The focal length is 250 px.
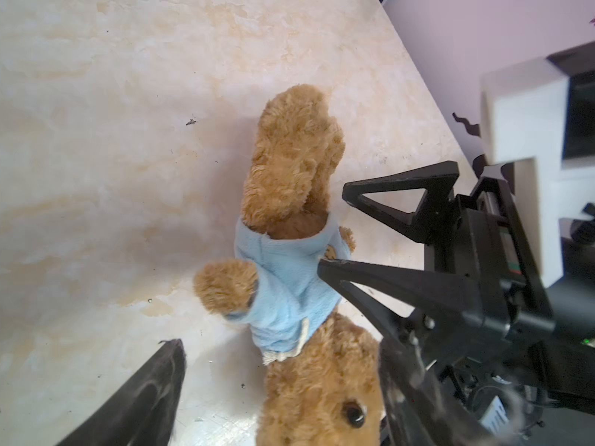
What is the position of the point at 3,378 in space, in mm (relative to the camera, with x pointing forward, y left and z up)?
(180, 229, -113)

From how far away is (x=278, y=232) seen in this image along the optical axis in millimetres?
226

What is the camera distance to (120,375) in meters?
0.214

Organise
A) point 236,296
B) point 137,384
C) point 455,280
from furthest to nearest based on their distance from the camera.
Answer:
point 236,296
point 455,280
point 137,384

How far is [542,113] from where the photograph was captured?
0.093 metres

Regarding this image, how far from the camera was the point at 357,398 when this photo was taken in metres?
0.204

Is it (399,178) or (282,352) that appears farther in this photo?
(282,352)

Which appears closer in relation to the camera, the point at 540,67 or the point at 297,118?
the point at 540,67

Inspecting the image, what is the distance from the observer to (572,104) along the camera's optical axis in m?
0.089

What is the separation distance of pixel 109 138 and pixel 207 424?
0.294 m

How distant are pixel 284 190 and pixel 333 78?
34.0cm

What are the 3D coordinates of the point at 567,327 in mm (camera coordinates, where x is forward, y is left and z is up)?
(137, -133, -49)

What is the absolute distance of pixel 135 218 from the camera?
0.251 m

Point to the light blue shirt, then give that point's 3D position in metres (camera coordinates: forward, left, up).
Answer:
(285, 285), at (0.205, 0.011, -0.047)

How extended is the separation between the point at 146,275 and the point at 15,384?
114 millimetres

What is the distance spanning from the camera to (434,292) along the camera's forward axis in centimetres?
12.4

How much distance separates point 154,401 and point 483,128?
6.13 inches

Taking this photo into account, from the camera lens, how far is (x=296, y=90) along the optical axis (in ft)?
0.667
